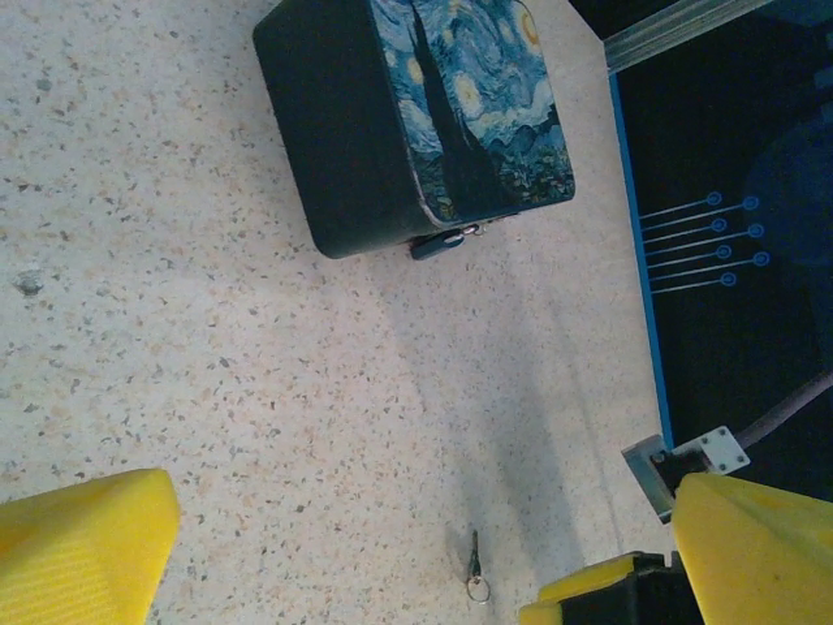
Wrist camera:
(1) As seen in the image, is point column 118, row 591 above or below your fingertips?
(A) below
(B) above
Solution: A
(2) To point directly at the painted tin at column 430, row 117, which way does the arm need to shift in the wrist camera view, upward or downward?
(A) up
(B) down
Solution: A
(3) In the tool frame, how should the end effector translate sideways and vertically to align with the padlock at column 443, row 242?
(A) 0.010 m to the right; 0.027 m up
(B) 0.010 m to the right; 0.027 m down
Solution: B
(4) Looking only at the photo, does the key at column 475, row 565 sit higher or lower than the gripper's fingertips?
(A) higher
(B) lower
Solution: B
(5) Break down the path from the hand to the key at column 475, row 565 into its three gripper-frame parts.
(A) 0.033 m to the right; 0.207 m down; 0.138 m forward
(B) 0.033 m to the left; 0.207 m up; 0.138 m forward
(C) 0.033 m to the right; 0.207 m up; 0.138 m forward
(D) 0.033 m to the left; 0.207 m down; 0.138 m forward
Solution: A
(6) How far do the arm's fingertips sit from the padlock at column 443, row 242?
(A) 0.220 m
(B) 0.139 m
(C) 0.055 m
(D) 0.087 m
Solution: A
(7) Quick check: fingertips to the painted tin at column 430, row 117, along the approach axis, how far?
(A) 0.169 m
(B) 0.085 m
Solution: A
